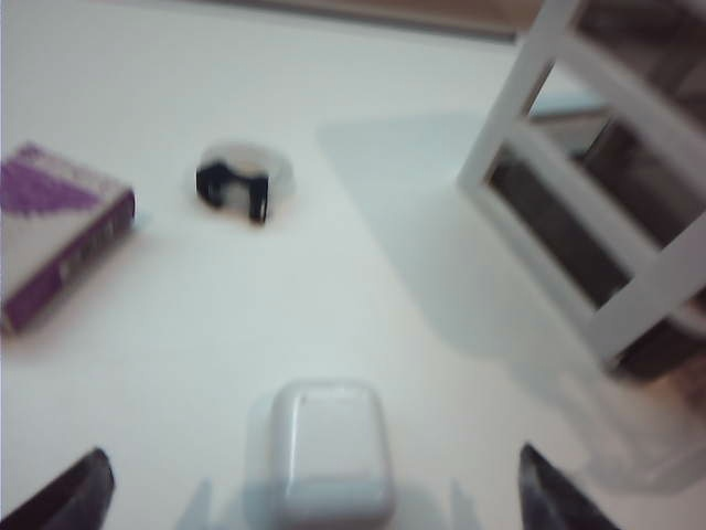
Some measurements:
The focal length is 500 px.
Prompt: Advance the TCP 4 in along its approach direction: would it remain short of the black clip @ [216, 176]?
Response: Yes.

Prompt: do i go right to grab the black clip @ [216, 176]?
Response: No.

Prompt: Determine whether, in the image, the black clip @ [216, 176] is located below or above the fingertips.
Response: Above.

